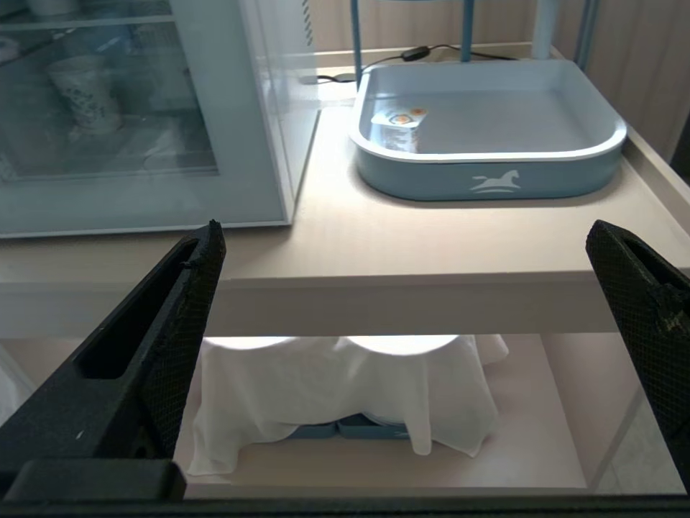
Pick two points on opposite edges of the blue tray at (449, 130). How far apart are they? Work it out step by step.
Real size ≈ 33.5 cm
Edges: (349, 135), (624, 123)
Apparent size = √((624 − 349)² + (135 − 123)²) = 275 px
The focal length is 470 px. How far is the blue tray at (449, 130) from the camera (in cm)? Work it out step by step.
Distance from the camera = focal length × real size ÷ apparent size = 470 × 33.5 ÷ 275 = 57.3 cm
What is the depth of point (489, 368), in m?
0.944
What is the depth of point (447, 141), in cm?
69.2
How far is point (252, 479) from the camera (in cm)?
81.6
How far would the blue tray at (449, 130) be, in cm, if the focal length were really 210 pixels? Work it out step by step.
Distance from the camera = focal length × real size ÷ apparent size = 210 × 33.5 ÷ 275 = 25.6 cm
